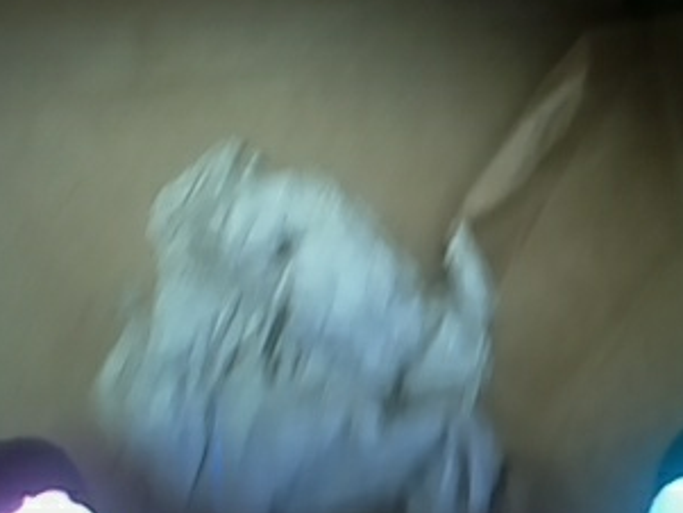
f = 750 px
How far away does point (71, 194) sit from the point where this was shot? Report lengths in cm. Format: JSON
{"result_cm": 12.0}
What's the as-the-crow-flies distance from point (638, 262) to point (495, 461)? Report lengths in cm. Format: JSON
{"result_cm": 4.4}
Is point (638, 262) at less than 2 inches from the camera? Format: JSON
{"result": false}
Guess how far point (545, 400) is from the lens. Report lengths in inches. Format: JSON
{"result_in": 5.2}
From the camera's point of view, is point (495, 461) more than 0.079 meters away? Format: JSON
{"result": true}
